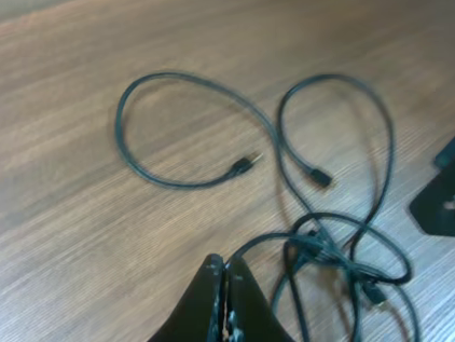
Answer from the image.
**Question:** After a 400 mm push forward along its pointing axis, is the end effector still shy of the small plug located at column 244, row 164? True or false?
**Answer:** False.

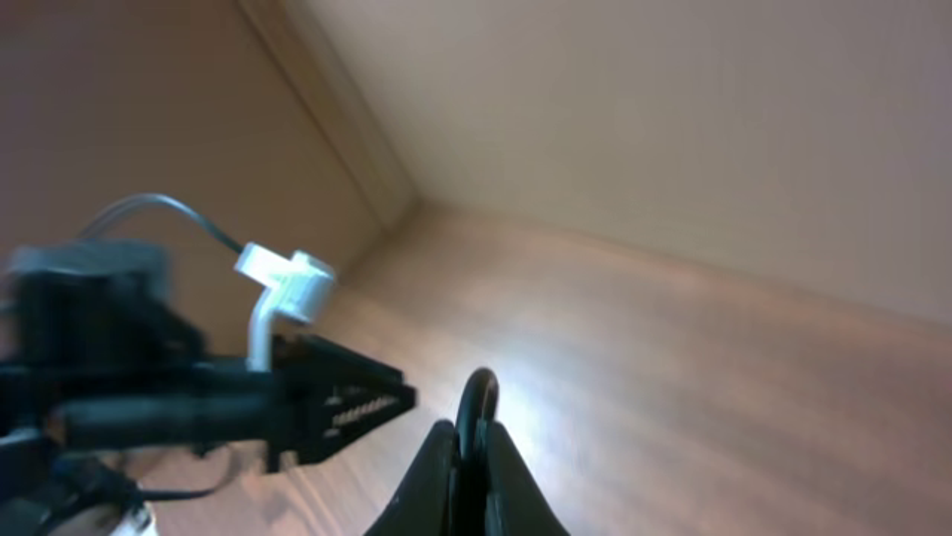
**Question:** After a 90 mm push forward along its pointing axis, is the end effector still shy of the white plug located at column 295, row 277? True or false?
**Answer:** True.

